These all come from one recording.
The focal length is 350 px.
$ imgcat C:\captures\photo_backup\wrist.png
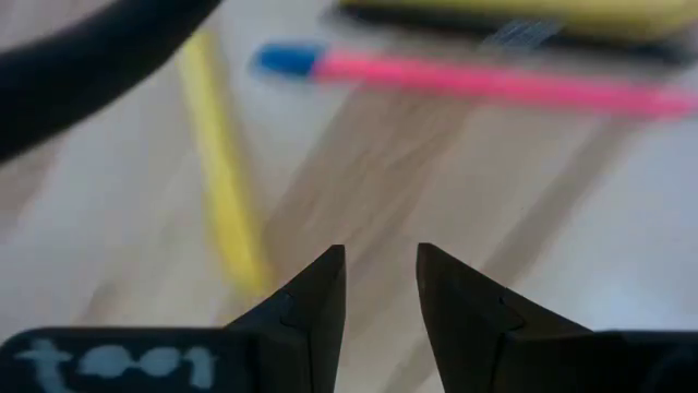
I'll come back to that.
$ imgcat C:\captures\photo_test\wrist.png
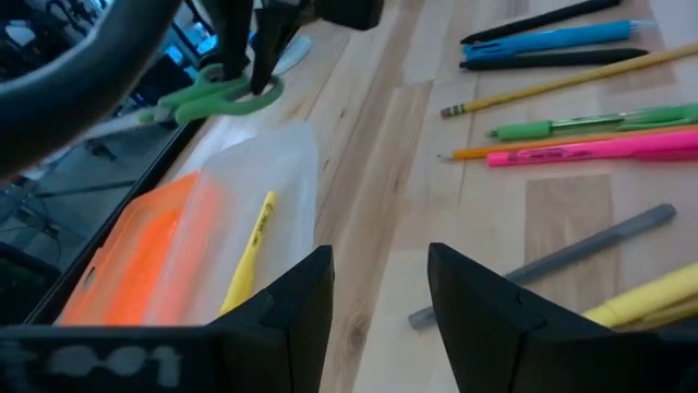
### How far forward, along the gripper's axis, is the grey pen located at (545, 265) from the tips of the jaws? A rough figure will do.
The grey pen located at (545, 265) is 74 millimetres ahead.

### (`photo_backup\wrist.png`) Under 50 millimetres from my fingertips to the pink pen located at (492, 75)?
no

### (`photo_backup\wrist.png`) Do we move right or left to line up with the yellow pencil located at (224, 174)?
My answer: left.

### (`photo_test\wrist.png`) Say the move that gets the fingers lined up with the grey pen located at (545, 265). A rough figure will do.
About 97 millimetres to the right and 45 millimetres down.

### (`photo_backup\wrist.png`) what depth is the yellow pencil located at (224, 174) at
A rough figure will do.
I'd say 144 millimetres.

